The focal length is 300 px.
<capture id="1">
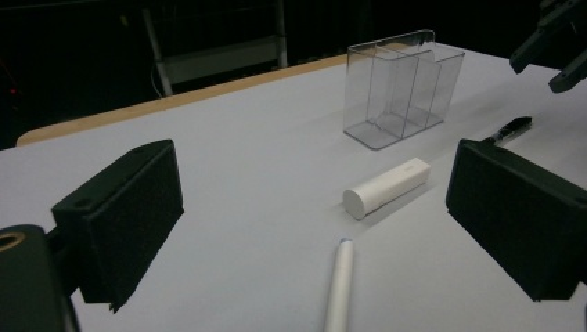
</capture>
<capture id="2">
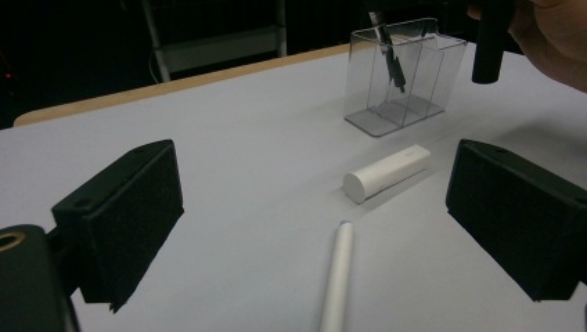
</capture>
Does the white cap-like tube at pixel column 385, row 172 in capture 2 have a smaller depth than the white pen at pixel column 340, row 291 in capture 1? No
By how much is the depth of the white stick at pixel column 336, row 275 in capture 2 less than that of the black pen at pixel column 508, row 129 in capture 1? 157 mm
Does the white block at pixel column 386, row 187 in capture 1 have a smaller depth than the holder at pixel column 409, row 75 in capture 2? Yes
